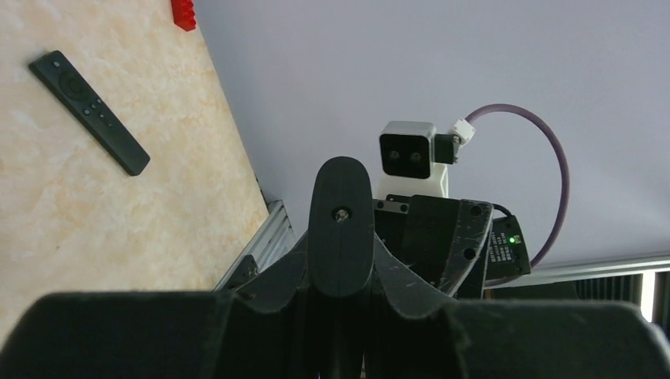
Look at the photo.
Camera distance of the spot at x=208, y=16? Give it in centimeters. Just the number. 68.1
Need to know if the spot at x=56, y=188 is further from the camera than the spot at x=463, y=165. no
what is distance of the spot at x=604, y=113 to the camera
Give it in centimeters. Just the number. 64.4
